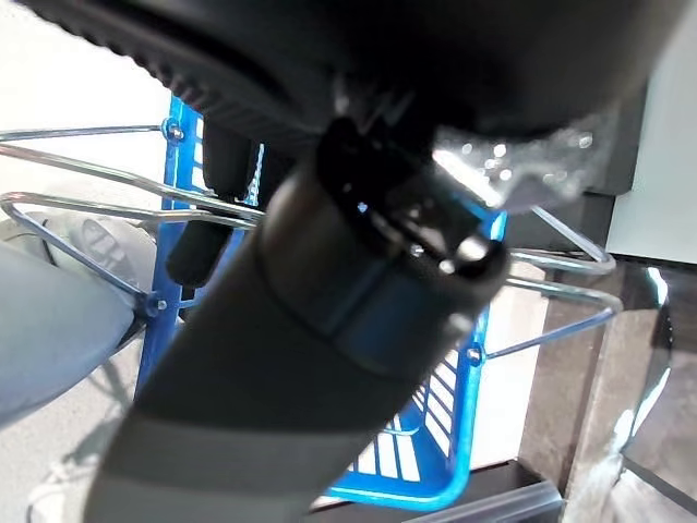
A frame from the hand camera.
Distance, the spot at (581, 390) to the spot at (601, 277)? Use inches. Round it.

10 inches

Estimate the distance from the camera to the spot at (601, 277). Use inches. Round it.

27 inches

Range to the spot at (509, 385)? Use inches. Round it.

32 inches

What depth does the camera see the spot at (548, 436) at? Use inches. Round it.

31 inches

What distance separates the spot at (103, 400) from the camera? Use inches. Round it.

20 inches

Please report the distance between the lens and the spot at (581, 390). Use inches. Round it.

28 inches

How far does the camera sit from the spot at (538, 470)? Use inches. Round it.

31 inches

